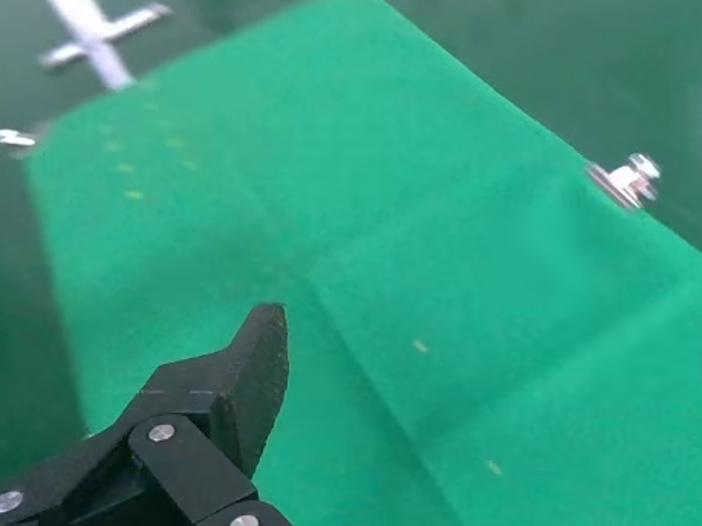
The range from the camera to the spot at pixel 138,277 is 31 inches.
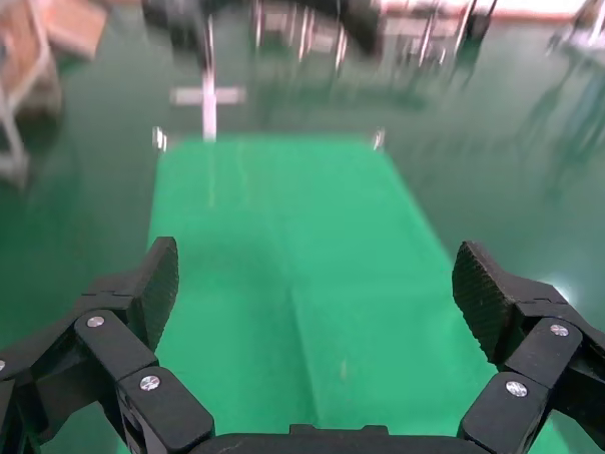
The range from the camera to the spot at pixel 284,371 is 25 inches.
